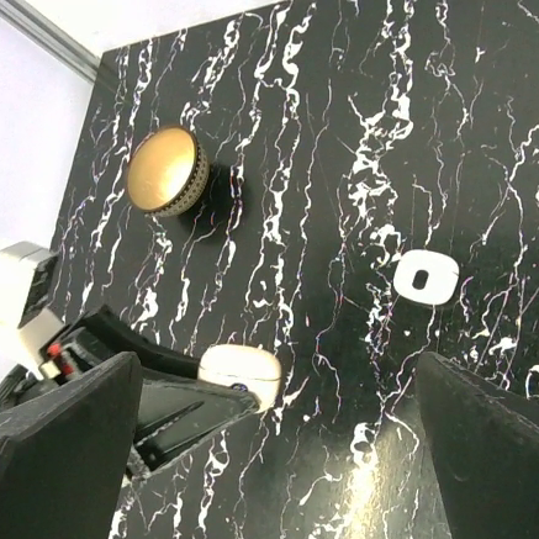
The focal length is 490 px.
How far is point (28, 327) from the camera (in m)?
0.278
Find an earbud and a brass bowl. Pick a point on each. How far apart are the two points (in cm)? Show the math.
Earbud: pixel (234, 366), depth ≈ 31.1 cm
Brass bowl: pixel (169, 165), depth ≈ 56.7 cm
Difference in the image plane ≈ 22.5 cm
Depth difference = 56.7 - 31.1 = 25.6 cm
Straight-line distance = √(difference in the image plane² + depth difference²) = √(22.5² + 25.6²) = 34.1 cm
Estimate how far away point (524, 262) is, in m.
0.405
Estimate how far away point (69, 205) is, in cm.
73.7
